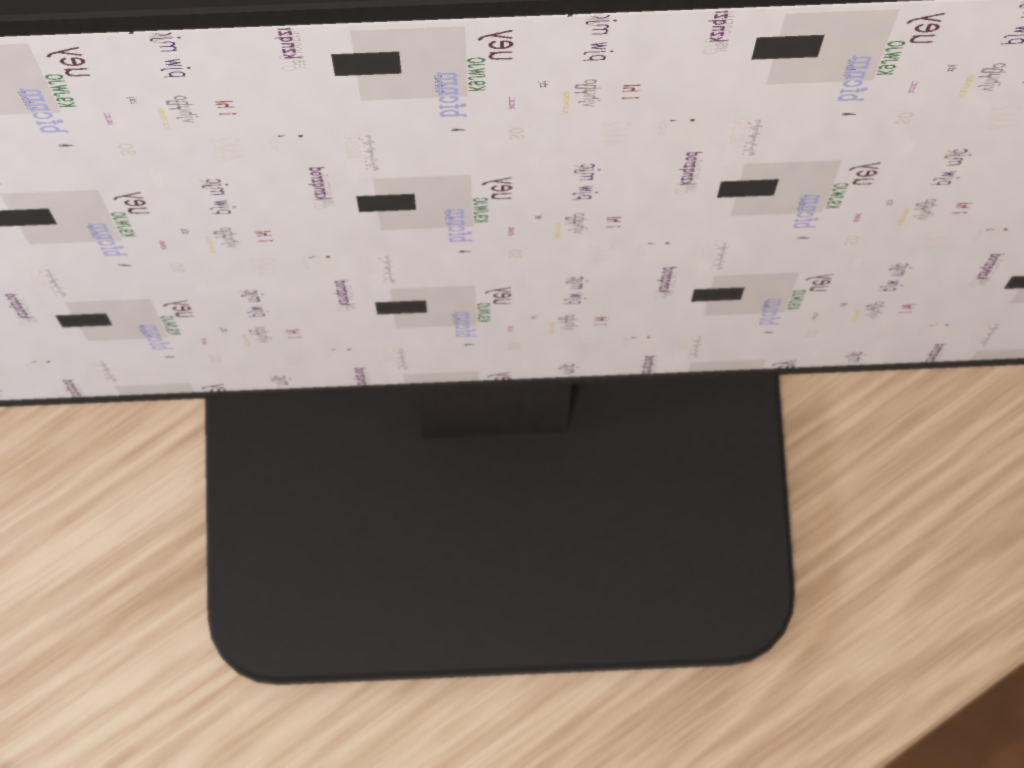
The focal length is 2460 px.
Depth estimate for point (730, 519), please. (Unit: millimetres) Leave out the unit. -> 926
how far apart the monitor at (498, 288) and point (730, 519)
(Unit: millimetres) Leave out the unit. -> 238
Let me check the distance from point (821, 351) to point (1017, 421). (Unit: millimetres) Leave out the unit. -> 175
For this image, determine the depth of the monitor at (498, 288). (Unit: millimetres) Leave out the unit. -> 718
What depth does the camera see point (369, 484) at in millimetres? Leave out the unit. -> 929
